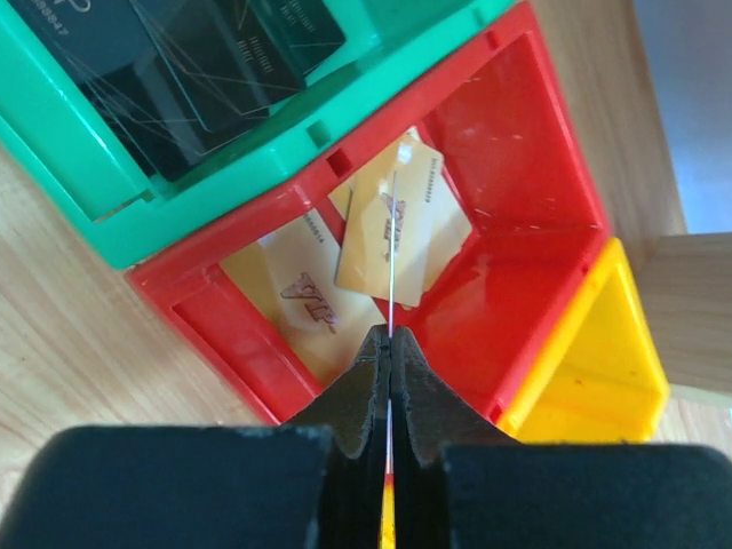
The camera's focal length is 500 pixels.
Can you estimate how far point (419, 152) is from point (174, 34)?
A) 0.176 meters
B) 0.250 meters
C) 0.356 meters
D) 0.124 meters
D) 0.124 meters
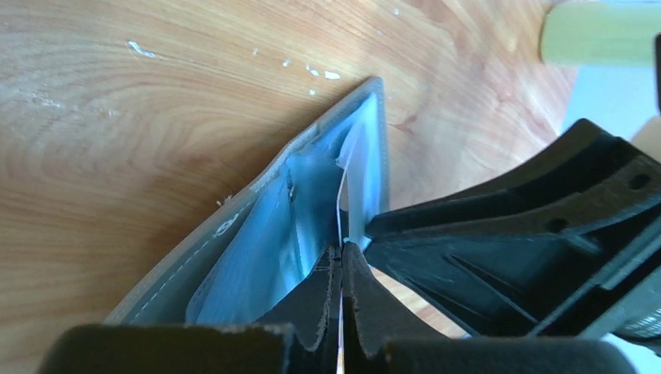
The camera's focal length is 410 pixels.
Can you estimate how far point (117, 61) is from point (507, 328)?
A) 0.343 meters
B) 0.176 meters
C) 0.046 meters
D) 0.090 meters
B) 0.176 meters
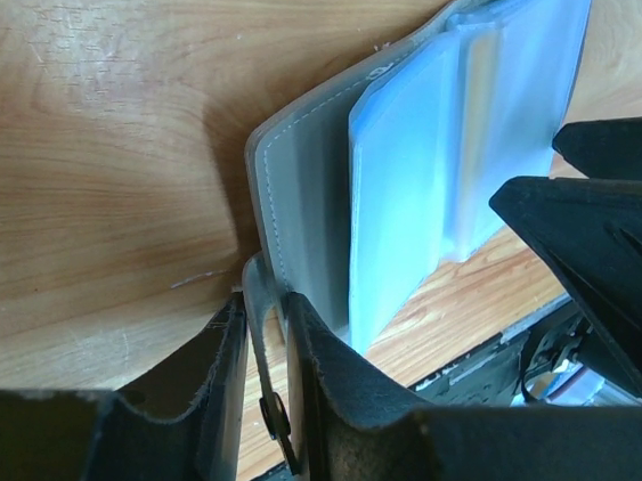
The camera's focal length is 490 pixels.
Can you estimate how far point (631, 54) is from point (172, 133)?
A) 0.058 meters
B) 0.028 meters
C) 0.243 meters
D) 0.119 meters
C) 0.243 meters
